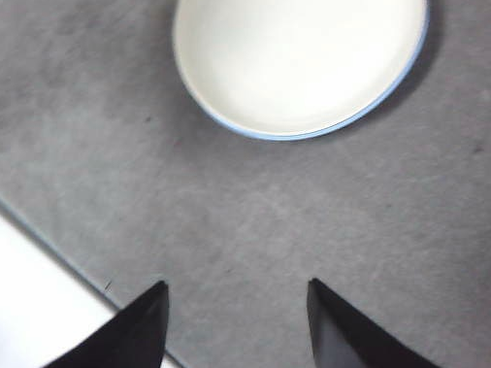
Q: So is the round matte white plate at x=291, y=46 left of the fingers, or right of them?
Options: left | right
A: right
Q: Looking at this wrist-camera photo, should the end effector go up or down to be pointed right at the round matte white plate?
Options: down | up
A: up
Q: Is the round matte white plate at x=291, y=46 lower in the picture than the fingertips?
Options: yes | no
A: no
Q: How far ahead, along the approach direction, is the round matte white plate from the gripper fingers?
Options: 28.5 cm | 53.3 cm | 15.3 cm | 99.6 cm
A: 28.5 cm
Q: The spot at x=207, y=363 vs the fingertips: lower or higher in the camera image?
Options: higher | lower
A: lower
